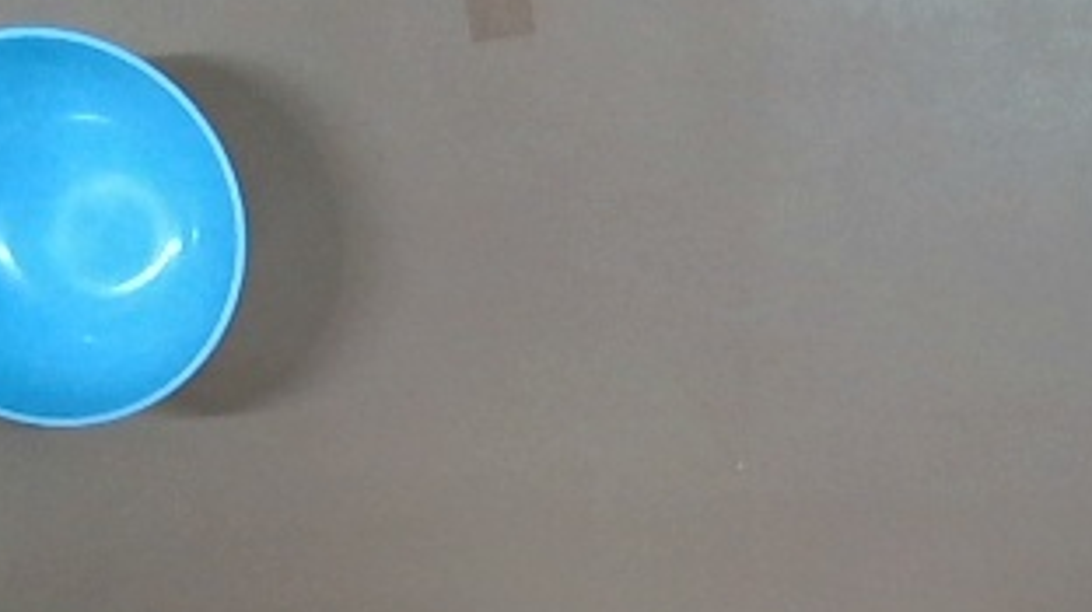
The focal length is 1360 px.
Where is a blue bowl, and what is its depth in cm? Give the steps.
Pixel: (50, 236)
Endpoints: (47, 29), (47, 424)
Apparent size = 424 - 29 = 395 px
Actual size ≈ 13.4 cm
Depth = focal length × actual size / apparent size = 1360 × 13.4 / 395 = 46.1 cm
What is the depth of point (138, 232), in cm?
50.5
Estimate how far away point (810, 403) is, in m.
0.54
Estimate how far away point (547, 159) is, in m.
0.51
